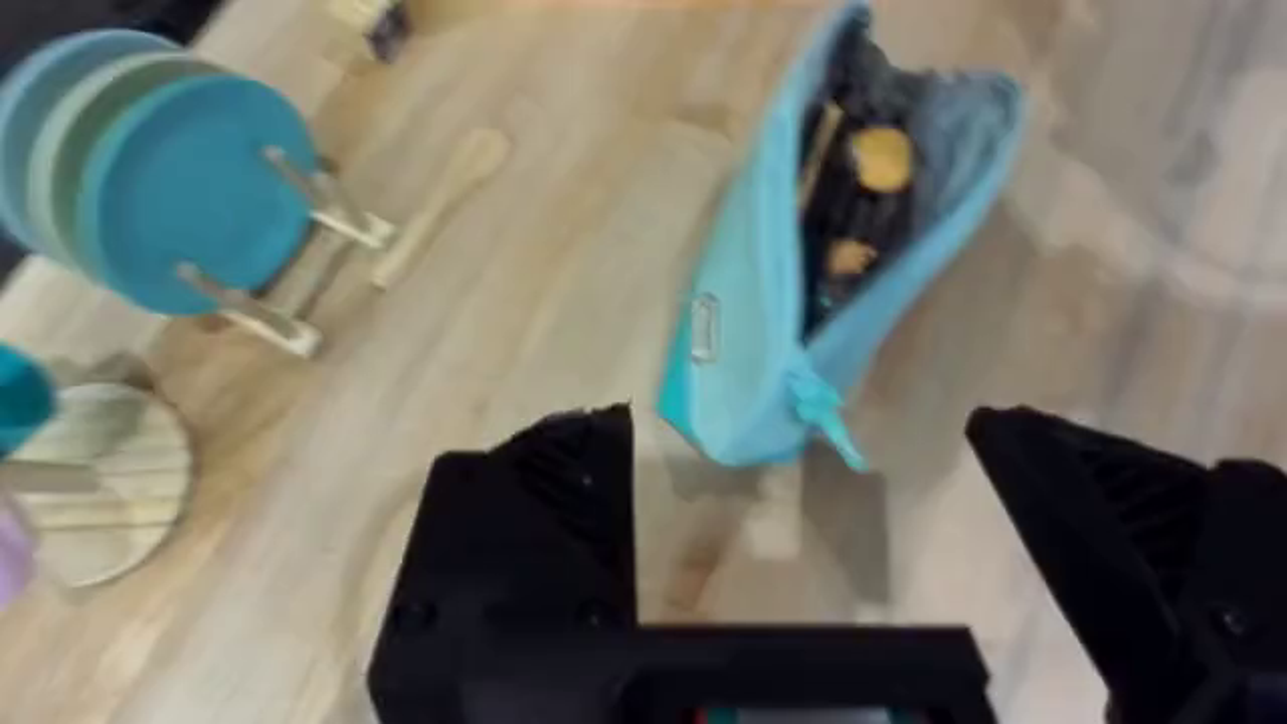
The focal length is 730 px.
[INFO] the teal plate @ <186, 200> grip opening (cm): 10.8
[INFO] the teal plate @ <186, 200> depth (cm): 32.4
[INFO] the bag depth from viewpoint (cm): 31.4
